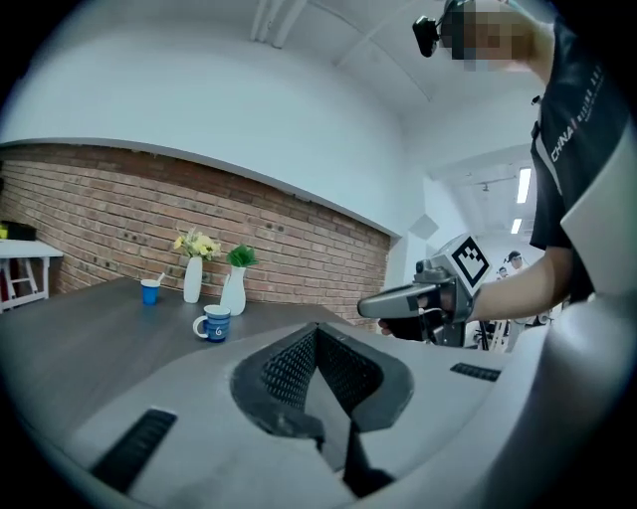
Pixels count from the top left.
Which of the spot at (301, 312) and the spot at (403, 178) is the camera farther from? The spot at (403, 178).
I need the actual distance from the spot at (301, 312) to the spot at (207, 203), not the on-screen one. About 79.0 centimetres.
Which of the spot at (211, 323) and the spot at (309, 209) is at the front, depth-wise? The spot at (211, 323).
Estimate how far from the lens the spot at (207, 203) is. About 68.3 centimetres.
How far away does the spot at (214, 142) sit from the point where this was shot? About 56.8 centimetres.
